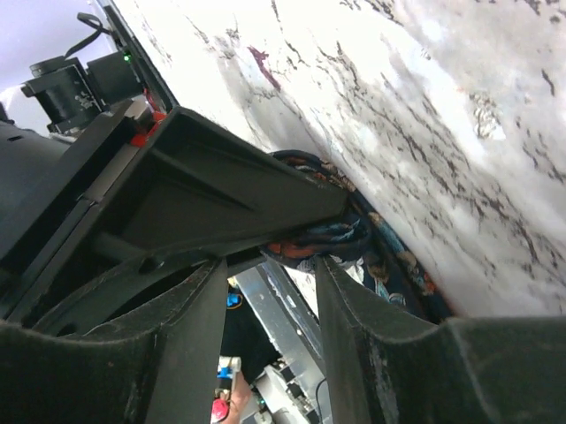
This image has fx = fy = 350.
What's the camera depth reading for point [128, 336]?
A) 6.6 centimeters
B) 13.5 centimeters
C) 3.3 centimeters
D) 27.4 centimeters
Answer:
A) 6.6 centimeters
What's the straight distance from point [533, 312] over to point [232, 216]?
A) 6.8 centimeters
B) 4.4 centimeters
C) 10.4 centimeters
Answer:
C) 10.4 centimeters
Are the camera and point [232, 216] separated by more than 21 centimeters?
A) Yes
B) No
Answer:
B) No
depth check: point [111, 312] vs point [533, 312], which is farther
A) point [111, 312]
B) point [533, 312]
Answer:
A) point [111, 312]
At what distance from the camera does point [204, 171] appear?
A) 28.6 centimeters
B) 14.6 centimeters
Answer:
B) 14.6 centimeters
